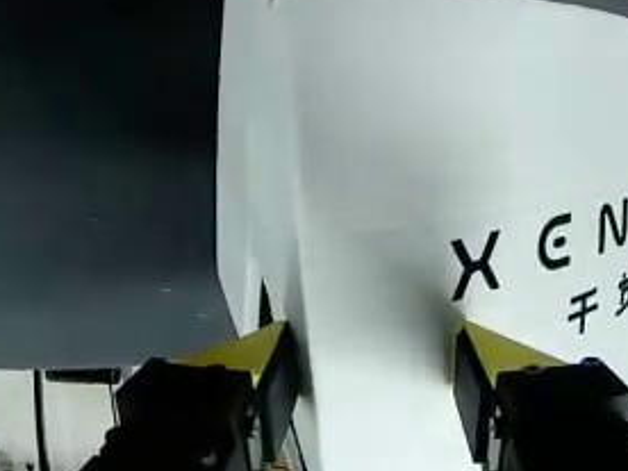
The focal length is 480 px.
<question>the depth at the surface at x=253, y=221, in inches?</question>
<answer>5.1</answer>
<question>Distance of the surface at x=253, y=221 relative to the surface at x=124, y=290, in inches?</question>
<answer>4.1</answer>
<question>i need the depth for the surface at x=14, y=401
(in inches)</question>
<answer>80.2</answer>
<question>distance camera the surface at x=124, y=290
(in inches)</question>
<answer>8.0</answer>
